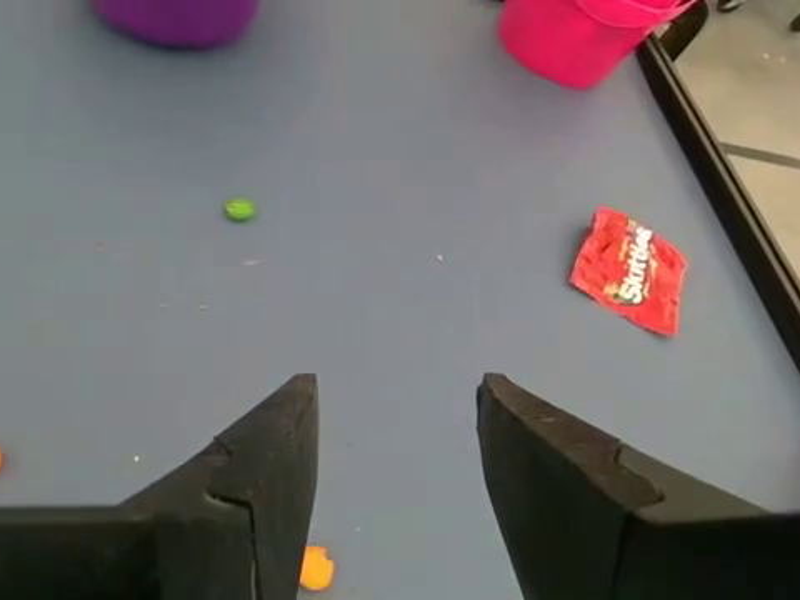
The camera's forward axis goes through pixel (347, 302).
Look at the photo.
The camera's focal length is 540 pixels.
What would the camera-frame (x right, y down, z forward) coordinates of the red candy packet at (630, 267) be, in cm, if you shifted the origin to the gripper's fingertips? (17.3, -4.1, 24.1)
